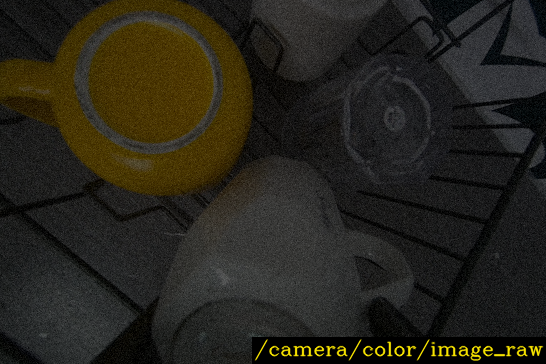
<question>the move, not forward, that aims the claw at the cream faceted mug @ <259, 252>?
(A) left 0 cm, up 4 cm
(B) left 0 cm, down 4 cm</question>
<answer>(A)</answer>
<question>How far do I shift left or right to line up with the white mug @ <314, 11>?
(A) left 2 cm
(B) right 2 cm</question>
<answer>(B)</answer>
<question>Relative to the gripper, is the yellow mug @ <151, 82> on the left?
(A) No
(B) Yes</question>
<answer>(B)</answer>
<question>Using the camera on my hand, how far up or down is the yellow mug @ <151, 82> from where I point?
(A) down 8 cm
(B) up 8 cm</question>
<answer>(B)</answer>
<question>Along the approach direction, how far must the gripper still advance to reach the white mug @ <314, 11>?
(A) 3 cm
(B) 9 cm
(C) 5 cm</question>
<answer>(B)</answer>
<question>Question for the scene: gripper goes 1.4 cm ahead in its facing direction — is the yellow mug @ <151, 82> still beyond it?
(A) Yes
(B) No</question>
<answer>(A)</answer>
